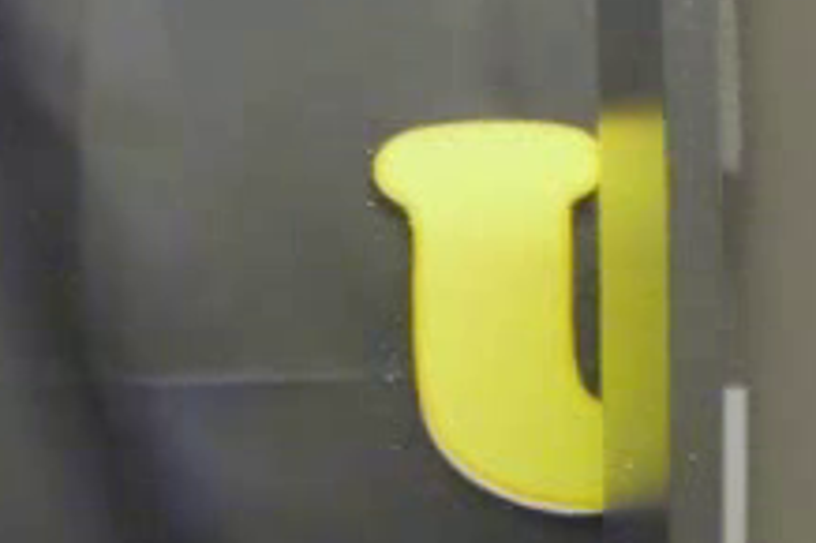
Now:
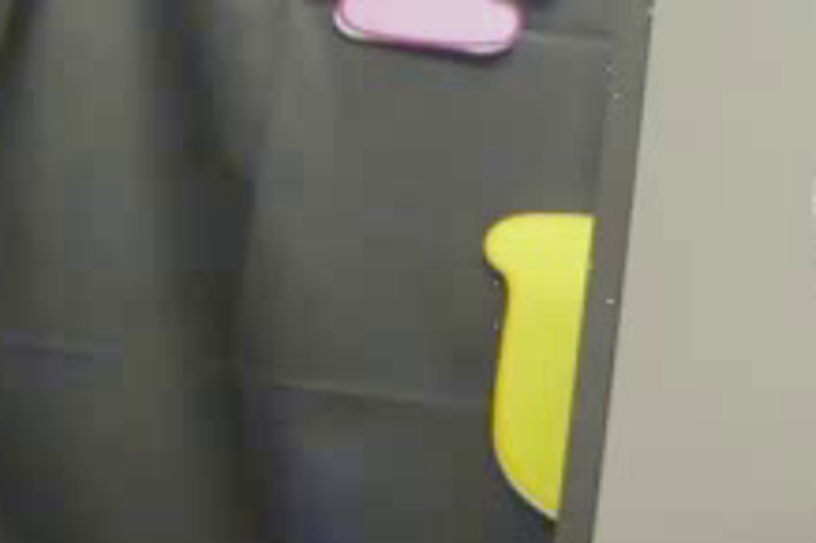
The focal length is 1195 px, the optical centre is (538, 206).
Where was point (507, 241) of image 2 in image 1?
[402, 164]
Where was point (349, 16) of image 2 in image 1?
out of view
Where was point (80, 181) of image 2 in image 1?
out of view
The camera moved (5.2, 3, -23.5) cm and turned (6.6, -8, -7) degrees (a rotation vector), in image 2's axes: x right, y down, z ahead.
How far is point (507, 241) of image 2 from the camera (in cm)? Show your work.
In image 1: (402, 164)
Lens distortion: small
With the camera's turn undone = (402, 164) rotated by (-6.6, 8, 7) degrees = (567, 296)
Shift in x = 567 − 507 = 60 px
Pixels from centre = 567 − 538 = 29 px
Depth = (focal length × move right − pixels from centre × move ahead) ÷ shift = (1195 × 5.2 − 29 × (-23.5)) ÷ 60 = (6214 − (-681.5)) ÷ 60 = 6895.5 ÷ 60 = 114.9 cm
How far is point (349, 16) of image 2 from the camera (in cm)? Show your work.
In image 1: out of view, so can't triangulate
Depth ≈ 118.2 cm
